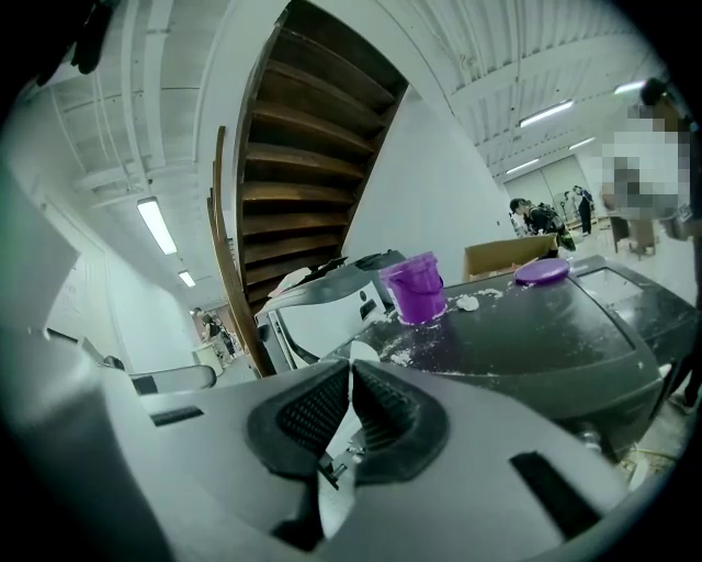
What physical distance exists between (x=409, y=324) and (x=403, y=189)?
142.4 cm

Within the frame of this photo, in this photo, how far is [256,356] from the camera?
133.5 centimetres

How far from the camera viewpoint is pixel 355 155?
1.367 meters

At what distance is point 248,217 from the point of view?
1.140 m

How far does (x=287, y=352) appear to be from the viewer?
2.394 ft

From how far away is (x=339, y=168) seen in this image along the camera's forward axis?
1.311 meters

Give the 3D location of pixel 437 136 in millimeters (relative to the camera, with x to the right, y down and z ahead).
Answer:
(752, -1245, 1082)

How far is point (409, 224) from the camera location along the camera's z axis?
147.9 cm

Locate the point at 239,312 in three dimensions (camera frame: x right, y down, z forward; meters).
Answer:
(-1.035, 0.311, 1.351)

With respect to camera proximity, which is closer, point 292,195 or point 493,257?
point 493,257

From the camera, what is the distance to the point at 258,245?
1.368 metres

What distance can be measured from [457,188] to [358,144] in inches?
37.02

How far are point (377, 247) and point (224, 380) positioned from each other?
378.2cm

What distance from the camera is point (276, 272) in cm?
164.9

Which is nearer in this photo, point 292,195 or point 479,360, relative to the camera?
point 479,360

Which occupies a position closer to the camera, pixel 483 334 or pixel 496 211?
pixel 483 334

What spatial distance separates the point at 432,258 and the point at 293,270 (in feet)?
5.354
